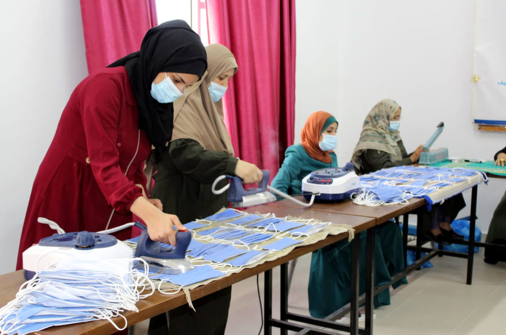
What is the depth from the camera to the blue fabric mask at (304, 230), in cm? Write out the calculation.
Edge pixels: (288, 232), (325, 224)
True size parallel to the image plane ~ 13.5 cm
Size in the image = sqrt((325 - 288)**2 + (232 - 224)**2) = 38 px
Focal length ~ 490 px
Distance = focal length * true size / size in the image = 490 * 13.5 / 38 = 174.1 cm
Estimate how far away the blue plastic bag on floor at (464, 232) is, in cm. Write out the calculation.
Edge pixels: (442, 248), (478, 248)
True size parallel to the image plane ~ 28.8 cm
Size in the image = 478 - 442 = 36 px
Distance = focal length * true size / size in the image = 490 * 28.8 / 36 = 392.0 cm
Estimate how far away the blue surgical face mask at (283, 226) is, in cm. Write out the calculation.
Edge pixels: (269, 230), (303, 223)
True size parallel to the image plane ~ 12.6 cm
Size in the image = sqrt((303 - 269)**2 + (230 - 223)**2) = 35 px
Distance = focal length * true size / size in the image = 490 * 12.6 / 35 = 176.4 cm
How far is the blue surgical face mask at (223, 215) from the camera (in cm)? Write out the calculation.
Edge pixels: (205, 219), (239, 211)
True size parallel to the image plane ~ 13.9 cm
Size in the image = sqrt((239 - 205)**2 + (219 - 211)**2) = 35 px
Distance = focal length * true size / size in the image = 490 * 13.9 / 35 = 194.6 cm
